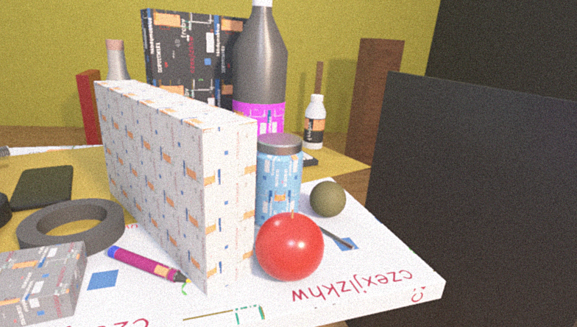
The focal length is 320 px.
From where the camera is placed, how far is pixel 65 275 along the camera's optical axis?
0.993 feet

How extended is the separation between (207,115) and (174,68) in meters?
0.256

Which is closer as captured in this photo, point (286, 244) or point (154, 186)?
point (286, 244)

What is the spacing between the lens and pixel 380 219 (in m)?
0.994

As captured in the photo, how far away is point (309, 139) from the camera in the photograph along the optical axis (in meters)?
0.808

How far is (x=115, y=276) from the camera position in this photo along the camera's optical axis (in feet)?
1.139

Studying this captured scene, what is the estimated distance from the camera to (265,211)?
1.449 ft

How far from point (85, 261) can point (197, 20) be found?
38.0 cm

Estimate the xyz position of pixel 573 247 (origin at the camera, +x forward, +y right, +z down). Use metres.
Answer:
(0.509, 0.447, 0.133)

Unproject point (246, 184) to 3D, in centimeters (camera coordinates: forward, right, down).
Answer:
(31.9, -4.1, 2.1)

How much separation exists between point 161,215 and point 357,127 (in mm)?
2535

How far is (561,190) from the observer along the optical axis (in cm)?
52.2

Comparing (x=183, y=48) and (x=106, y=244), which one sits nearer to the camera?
(x=106, y=244)

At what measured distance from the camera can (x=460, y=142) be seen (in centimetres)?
70.2

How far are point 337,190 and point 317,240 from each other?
0.148 meters

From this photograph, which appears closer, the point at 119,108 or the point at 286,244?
the point at 286,244

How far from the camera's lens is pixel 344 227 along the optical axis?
0.476 meters
